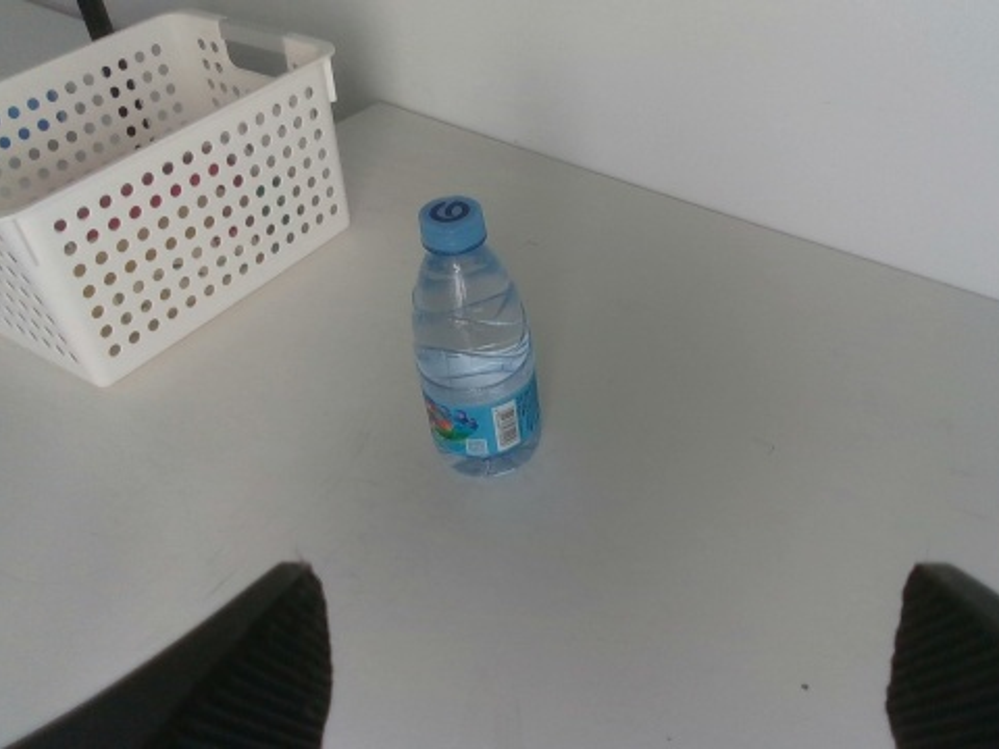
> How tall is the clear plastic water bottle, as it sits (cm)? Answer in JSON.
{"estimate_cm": 16.1}
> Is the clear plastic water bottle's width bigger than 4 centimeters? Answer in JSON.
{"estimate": true}
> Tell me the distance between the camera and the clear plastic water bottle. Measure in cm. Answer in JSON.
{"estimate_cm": 47.9}
